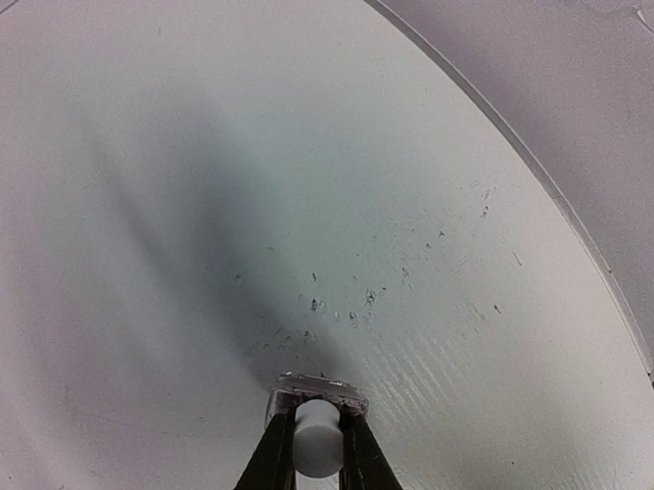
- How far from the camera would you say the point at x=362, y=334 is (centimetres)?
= 15.7
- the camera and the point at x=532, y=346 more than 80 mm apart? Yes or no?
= yes
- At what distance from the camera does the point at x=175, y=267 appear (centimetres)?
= 15.7
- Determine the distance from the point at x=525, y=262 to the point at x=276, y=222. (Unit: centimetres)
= 13.8
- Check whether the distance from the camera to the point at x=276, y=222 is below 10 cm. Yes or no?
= no
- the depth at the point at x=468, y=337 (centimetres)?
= 16.1
